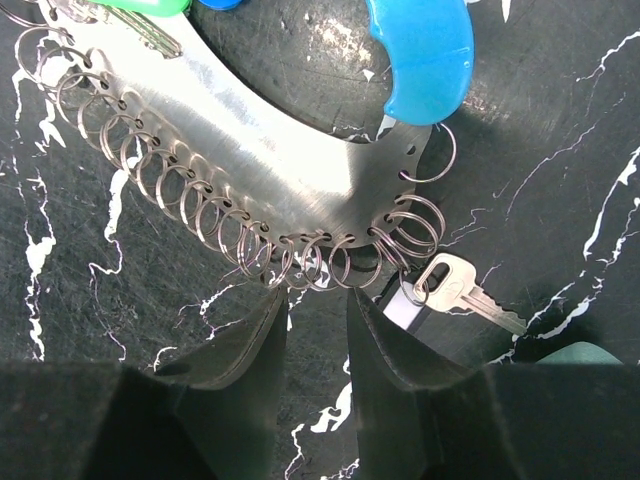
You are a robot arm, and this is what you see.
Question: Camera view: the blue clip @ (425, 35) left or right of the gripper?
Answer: Pretty sure it's right.

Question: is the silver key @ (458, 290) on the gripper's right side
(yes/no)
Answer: yes

